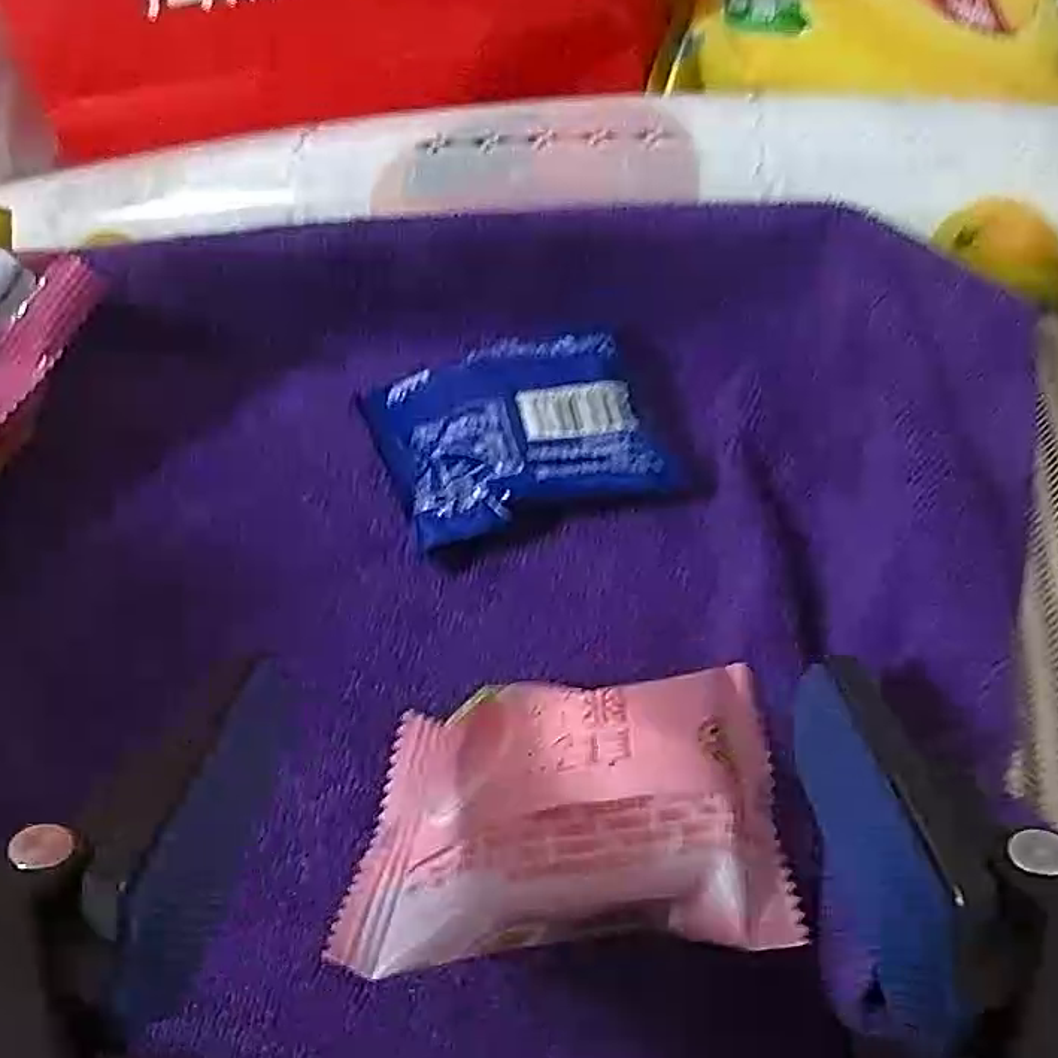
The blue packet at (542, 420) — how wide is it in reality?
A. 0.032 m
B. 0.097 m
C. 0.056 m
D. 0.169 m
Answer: C
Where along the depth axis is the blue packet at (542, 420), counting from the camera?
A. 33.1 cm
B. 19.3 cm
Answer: B
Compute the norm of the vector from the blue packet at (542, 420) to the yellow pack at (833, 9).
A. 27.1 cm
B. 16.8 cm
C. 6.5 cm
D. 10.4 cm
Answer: B
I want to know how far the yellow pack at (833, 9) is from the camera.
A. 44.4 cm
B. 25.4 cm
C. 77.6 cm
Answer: B
